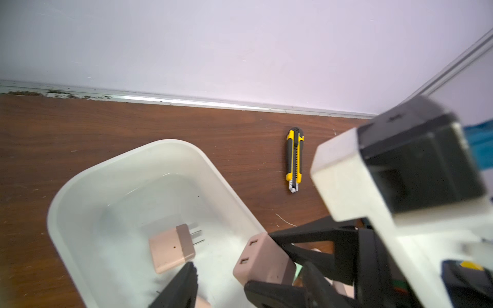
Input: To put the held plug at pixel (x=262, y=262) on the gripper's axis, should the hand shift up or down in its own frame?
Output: In the gripper's frame, the vertical direction toward the held plug at pixel (x=262, y=262) is down.
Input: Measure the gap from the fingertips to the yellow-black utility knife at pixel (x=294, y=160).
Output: 29.7 cm.
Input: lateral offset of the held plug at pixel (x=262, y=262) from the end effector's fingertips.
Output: 1.3 cm right or so.
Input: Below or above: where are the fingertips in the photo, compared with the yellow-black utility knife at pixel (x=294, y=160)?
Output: The fingertips appear below the yellow-black utility knife at pixel (x=294, y=160) in the photo.
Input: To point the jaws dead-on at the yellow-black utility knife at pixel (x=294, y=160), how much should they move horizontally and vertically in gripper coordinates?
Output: Move the gripper 10.2 cm right and 6.5 cm down.
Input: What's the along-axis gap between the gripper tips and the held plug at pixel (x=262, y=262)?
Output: Approx. 3.1 cm.
